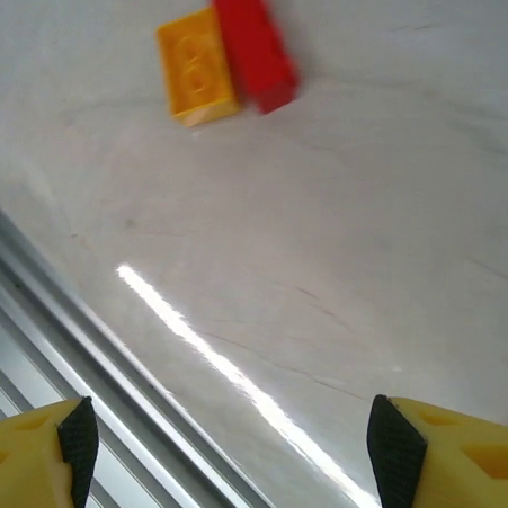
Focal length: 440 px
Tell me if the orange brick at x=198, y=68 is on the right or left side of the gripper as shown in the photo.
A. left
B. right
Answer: A
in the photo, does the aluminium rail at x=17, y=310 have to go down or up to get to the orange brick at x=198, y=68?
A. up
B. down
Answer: A
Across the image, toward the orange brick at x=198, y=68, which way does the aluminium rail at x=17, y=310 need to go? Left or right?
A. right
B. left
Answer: A
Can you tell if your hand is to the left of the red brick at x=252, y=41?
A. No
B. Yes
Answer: B
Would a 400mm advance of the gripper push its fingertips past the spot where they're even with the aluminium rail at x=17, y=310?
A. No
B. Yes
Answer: B
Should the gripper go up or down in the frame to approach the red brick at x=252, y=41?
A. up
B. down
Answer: A
